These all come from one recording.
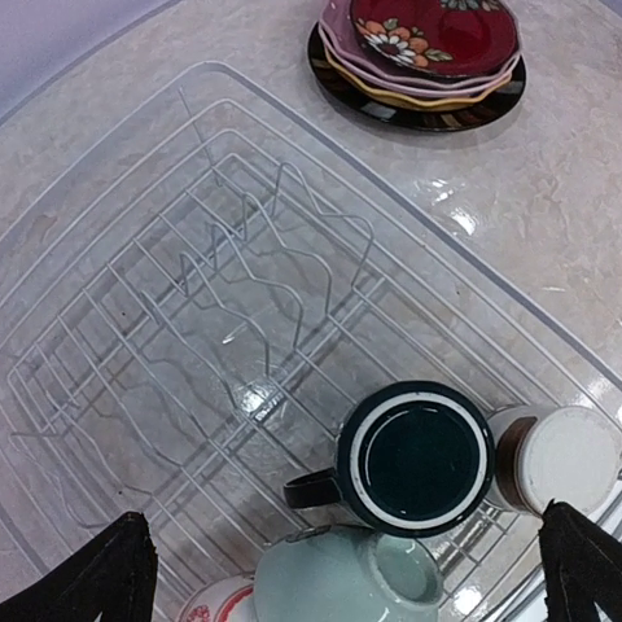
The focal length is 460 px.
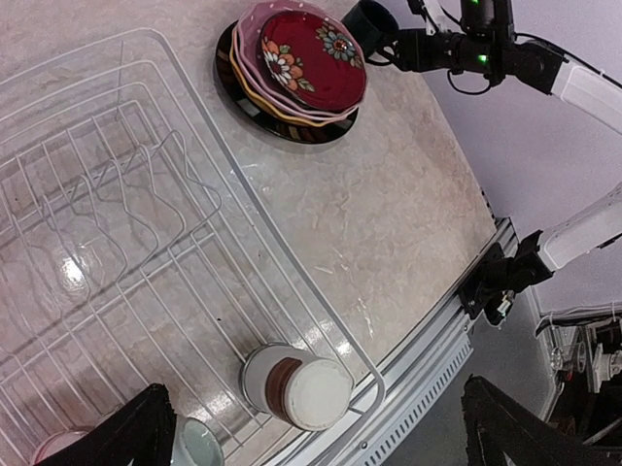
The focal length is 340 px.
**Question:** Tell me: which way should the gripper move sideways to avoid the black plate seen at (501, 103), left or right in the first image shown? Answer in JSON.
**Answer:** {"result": "left"}

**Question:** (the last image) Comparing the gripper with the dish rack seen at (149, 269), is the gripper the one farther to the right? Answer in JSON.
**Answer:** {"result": true}

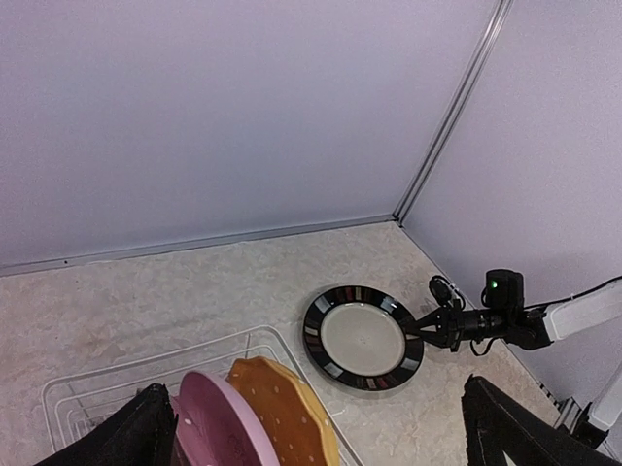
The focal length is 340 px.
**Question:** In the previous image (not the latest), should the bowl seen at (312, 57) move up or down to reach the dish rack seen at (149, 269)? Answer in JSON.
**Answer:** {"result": "down"}

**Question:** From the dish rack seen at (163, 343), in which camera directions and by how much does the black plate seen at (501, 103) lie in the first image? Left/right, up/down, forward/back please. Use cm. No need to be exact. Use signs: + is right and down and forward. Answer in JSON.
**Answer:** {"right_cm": 29, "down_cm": -22, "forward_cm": 4}

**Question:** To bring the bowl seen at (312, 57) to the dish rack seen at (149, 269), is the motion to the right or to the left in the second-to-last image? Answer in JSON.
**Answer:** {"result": "left"}

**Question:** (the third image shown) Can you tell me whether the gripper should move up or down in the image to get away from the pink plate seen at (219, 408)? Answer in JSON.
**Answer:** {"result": "up"}

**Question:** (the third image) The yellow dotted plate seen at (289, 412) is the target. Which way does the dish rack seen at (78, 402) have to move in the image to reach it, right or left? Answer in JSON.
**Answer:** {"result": "right"}

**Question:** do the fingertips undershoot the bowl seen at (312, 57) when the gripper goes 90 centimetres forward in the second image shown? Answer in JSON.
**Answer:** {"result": false}

